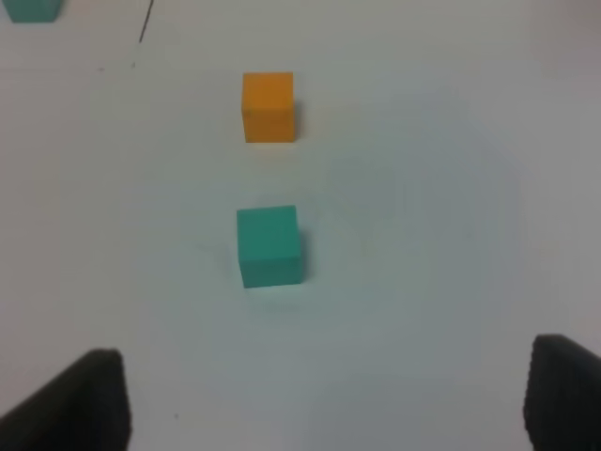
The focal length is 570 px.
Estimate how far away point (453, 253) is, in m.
0.42
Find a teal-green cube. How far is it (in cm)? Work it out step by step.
Pixel: (269, 246)
Edge pixels: (266, 208), (273, 285)
Size in the image = √((273 - 266)² + (285 - 208)²) = 77 px
True size ≈ 5.4 cm
Depth = focal length × true size / size in the image = 570 × 5.4 / 77 = 40.0 cm
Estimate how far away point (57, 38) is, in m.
0.55
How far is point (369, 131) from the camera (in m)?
0.49
